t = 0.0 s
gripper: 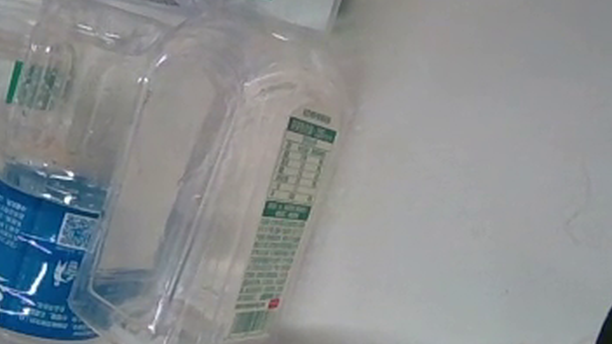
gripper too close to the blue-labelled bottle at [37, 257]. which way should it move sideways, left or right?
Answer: right
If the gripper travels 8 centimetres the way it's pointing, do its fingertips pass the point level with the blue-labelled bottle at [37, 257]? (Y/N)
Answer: N
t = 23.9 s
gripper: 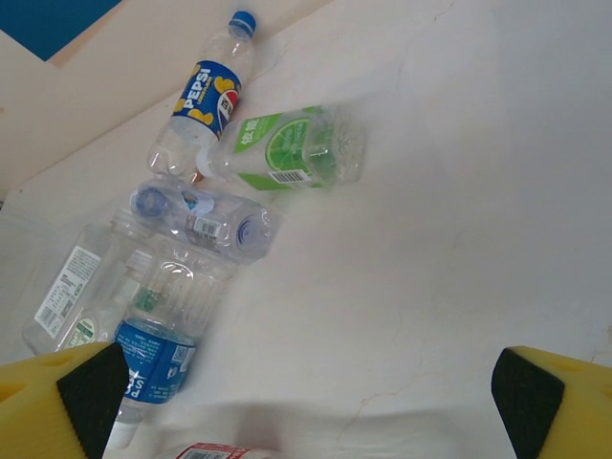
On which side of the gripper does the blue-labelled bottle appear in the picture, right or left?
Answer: left
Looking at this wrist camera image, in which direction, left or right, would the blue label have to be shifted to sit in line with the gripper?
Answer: right
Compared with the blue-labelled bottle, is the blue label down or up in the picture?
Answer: up
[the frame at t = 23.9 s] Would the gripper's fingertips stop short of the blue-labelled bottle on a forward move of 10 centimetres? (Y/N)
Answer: Y
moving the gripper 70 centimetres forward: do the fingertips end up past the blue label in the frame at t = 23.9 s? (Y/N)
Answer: Y
